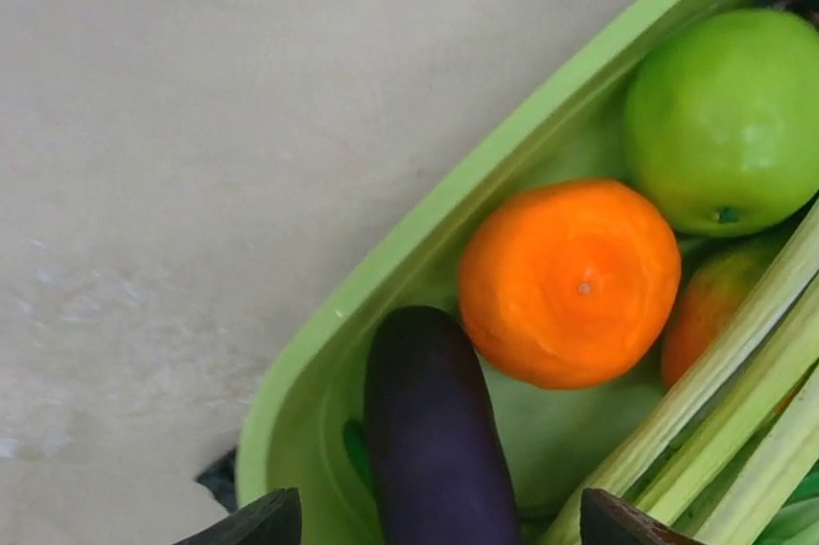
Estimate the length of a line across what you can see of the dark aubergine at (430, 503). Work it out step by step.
True size ≈ 4.7 cm
Endpoints: (378, 515), (511, 485)
Size in pixels = sqrt((511 - 378)^2 + (515 - 485)^2) = 136 px
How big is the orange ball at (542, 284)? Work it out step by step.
True size ≈ 7.9 cm
Endpoints: (459, 284), (678, 284)
Size in pixels = 678 - 459 = 219 px
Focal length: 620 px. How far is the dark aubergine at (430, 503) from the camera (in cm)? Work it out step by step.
Depth = focal length * true size / size in pixels = 620 * 4.7 / 136 = 21.4 cm
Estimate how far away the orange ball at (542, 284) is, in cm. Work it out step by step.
Depth = focal length * true size / size in pixels = 620 * 7.9 / 219 = 22.4 cm
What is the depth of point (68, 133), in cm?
23.8
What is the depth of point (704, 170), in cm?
21.0
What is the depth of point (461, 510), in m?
0.204
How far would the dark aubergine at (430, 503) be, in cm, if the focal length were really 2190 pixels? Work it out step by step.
Depth = focal length * true size / size in pixels = 2190 * 4.7 / 136 = 75.7 cm
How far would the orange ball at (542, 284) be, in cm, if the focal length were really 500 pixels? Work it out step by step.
Depth = focal length * true size / size in pixels = 500 * 7.9 / 219 = 18.0 cm
